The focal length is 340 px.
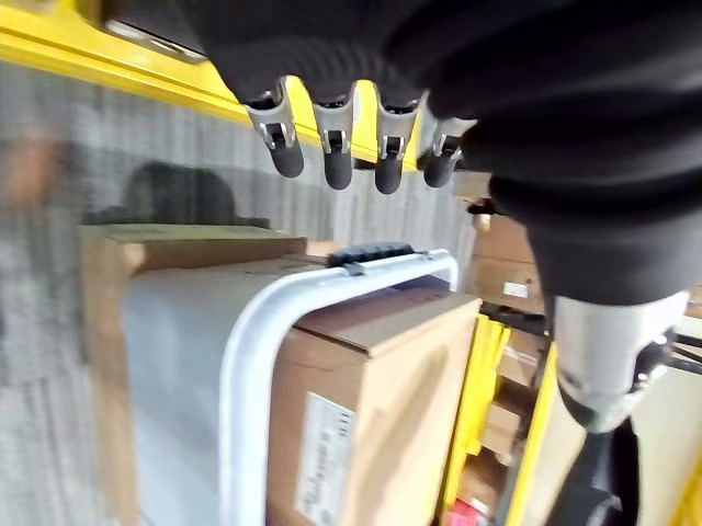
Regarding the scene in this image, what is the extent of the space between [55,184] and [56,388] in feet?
1.036

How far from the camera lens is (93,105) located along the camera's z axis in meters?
0.512

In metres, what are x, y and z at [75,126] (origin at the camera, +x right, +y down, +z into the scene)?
(-0.414, -0.227, 0.500)

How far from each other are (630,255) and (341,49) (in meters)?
0.064

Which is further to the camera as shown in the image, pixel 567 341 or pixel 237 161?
pixel 237 161

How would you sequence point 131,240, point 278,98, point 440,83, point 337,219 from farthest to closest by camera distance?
point 337,219
point 131,240
point 278,98
point 440,83

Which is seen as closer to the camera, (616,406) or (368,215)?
(616,406)

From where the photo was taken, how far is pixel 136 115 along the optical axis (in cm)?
55.6

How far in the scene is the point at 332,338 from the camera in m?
0.278

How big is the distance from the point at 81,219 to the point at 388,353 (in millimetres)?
536

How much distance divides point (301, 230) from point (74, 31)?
584 mm

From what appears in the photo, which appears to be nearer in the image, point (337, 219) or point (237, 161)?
point (237, 161)

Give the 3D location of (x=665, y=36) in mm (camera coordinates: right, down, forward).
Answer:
(36, -29, 40)

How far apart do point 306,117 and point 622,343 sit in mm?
545

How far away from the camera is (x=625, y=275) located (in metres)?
0.063

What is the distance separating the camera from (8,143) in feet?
1.473

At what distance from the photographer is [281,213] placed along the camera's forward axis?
0.819 m

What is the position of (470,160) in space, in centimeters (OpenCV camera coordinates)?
(2.3, -2.6, 7.2)

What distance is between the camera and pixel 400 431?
1.143 ft

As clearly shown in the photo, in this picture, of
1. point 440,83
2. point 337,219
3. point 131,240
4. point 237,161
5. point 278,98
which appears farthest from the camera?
point 337,219

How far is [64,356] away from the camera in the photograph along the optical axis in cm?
54.5

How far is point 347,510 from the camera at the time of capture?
28.3cm

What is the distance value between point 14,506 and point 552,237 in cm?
81.9
